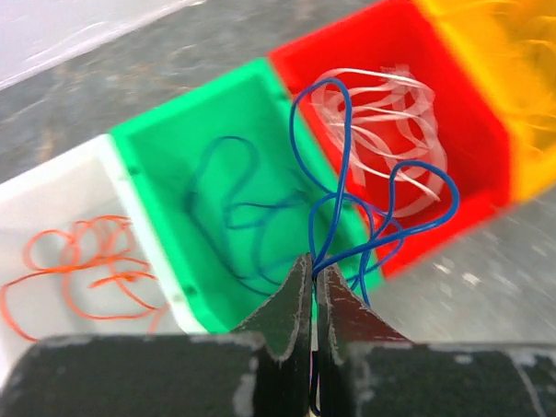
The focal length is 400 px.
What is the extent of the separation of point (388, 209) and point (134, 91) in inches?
9.97

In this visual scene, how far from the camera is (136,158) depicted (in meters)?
0.277

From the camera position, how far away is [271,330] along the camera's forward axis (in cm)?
8.1

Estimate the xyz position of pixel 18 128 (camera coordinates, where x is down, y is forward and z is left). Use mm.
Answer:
(-72, 382, 231)

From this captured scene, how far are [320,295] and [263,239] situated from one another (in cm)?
22.9

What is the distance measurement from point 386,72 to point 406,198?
0.107m

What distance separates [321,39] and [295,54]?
2.2 cm

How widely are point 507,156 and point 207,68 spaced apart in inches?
10.64

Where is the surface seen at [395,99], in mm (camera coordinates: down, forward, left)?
(-92, 329, -100)

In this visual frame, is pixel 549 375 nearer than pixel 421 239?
Yes

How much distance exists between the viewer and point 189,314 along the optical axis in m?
0.251

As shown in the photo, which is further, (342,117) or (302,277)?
(342,117)

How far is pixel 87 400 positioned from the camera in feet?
0.105

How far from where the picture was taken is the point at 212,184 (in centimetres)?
34.4

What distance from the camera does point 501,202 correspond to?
284 mm

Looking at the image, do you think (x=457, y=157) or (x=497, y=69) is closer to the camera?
(x=457, y=157)

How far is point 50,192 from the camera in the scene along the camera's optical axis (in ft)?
0.980

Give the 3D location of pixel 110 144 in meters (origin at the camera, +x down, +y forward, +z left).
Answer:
(-0.043, 0.281, 0.112)

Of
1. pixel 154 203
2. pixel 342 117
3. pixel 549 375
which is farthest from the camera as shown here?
pixel 342 117

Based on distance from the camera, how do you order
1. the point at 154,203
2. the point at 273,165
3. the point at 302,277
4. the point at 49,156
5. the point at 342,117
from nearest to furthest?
the point at 302,277 → the point at 154,203 → the point at 342,117 → the point at 273,165 → the point at 49,156

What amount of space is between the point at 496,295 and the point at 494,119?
0.476 ft

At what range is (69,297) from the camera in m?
0.337

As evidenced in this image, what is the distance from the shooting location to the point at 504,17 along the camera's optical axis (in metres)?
0.348
